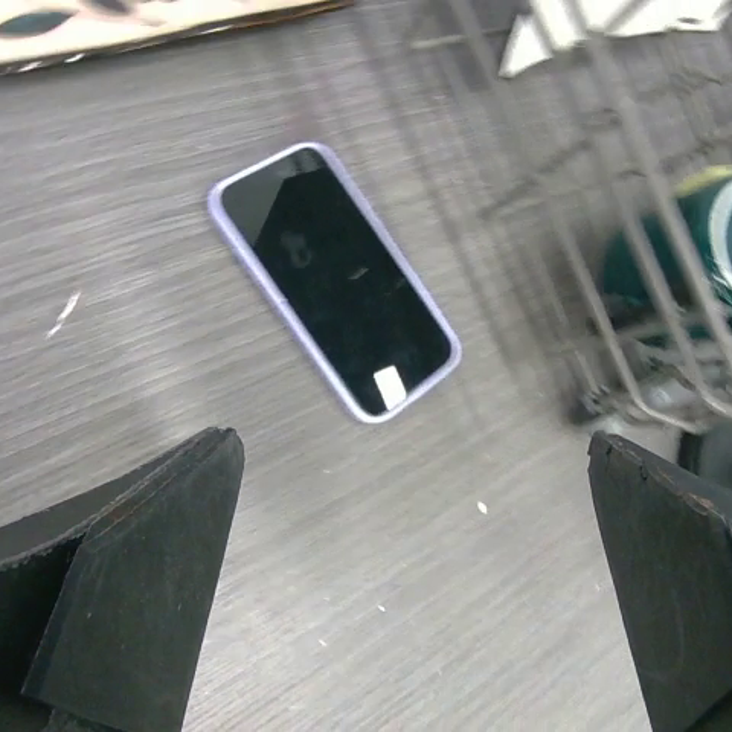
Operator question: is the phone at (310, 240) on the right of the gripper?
no
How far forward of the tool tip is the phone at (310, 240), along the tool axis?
approximately 181 millimeters
